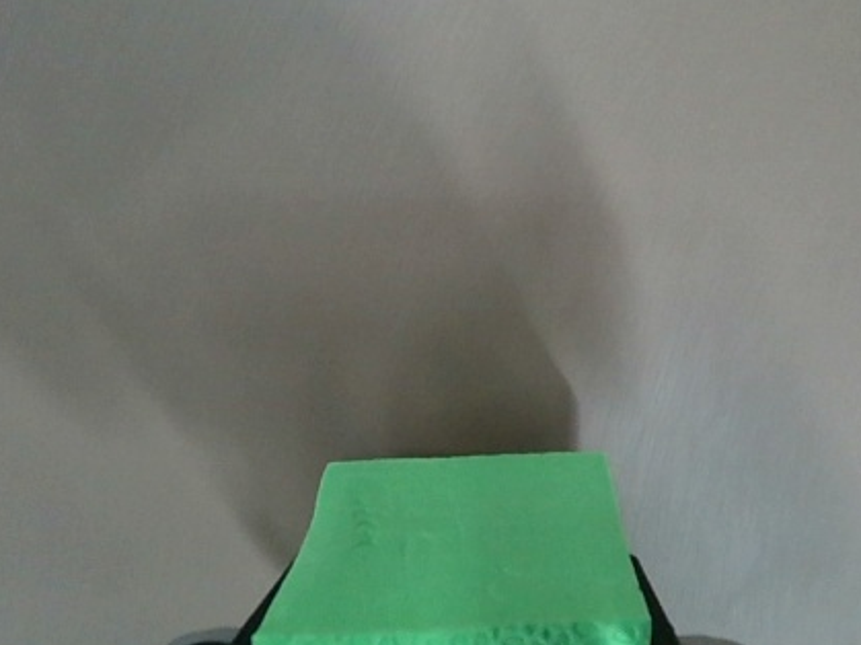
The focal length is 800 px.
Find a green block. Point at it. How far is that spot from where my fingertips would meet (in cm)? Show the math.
Where the fingertips would meet: pixel (468, 620), depth ≈ 16.4 cm
Green block: pixel (451, 643), depth ≈ 11.4 cm
Forward = object depth − fingertip depth = 11.4 − 16.4 = -5.0 cm
Right of the fingertips ≈ 0.1 cm
Down from the fingertips ≈ -1.5 cm
Distance = √(forward² + right² + down²) = √((-5.0)² + 0.1² + (-1.5)²) = 5.2 cm
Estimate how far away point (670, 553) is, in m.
0.194
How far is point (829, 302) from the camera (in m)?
0.180
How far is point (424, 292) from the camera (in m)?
0.173
